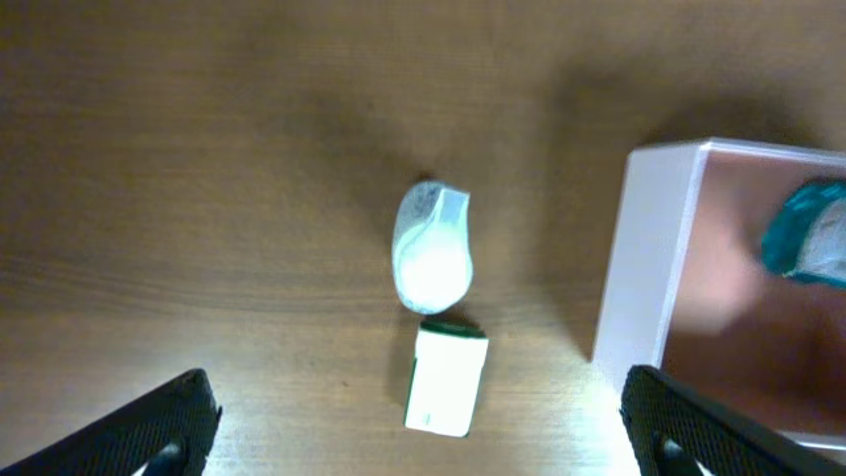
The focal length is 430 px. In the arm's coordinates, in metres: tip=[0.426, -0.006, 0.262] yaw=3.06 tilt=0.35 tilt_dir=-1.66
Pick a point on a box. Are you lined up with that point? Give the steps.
Box: at (738, 329)
Going straight down, the gripper lands at: (423, 245)
Error right in the picture: about 0.279 m
Error up in the picture: about -0.073 m
Picture right, in the arm's axes = (cos(yaw), sin(yaw)) = (cos(3.06), sin(3.06)) = (-0.997, 0.082)
Picture up, in the arm's axes = (-sin(yaw), cos(yaw)) = (-0.082, -0.997)
Move = error right * picture right + error up * picture up = 0.279 * (-0.997, 0.082) + (-0.073) * (-0.082, -0.997) = (-0.272, 0.096) m
New position = tip + move = (0.426, -0.006) + (-0.272, 0.096) = (0.154, 0.090) m
Length of the move = sqrt((-0.272)^2 + 0.096^2) = 0.288 m
Lined up (within 0.02 m)? 0.288 >= 0.02, so no
